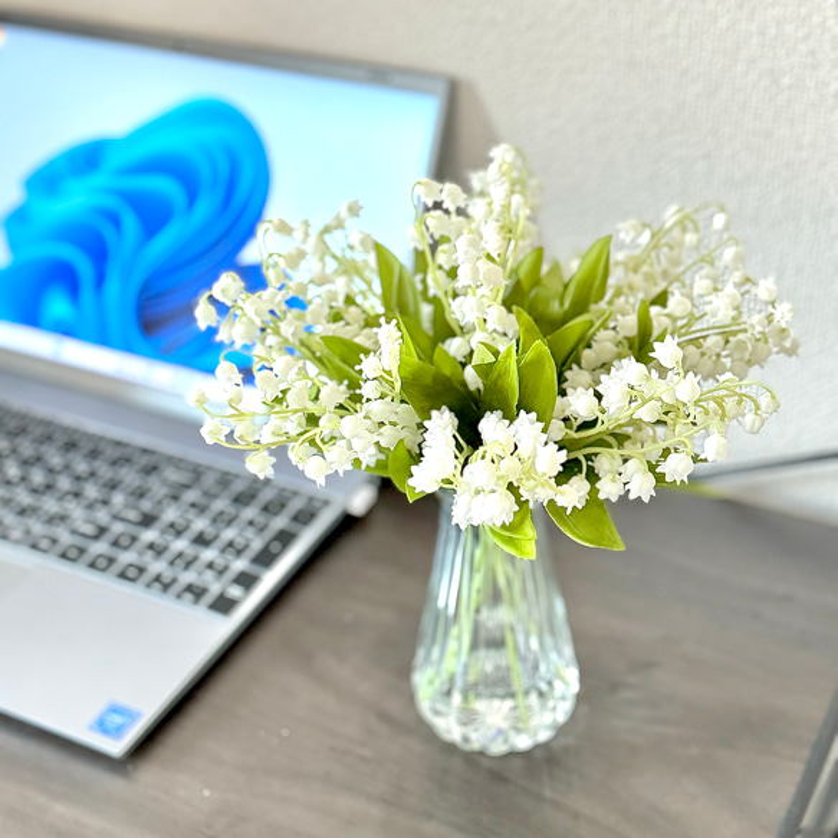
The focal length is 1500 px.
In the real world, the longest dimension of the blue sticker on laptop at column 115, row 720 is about 2 centimeters.
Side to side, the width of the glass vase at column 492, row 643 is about 6 centimeters.
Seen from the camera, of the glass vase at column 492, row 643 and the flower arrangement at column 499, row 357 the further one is the glass vase.
